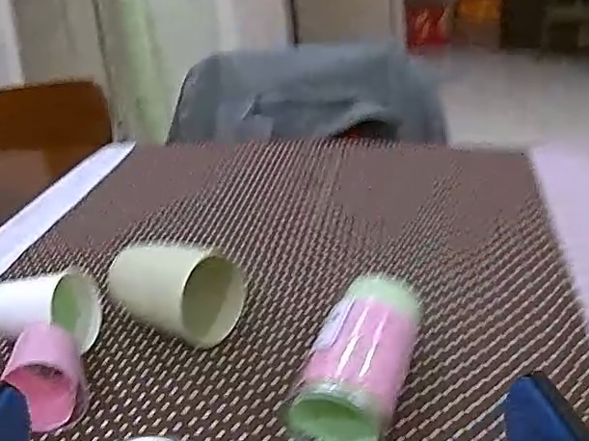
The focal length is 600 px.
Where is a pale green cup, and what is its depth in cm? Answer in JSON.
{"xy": [179, 292], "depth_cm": 45.1}
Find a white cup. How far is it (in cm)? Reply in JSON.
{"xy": [47, 304], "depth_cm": 45.9}
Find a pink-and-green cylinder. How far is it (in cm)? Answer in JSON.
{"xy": [355, 372], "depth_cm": 35.0}
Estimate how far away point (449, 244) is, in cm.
58.9
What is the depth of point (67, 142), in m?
1.14
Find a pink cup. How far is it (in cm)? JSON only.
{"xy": [44, 380], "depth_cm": 44.3}
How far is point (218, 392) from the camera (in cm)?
43.9
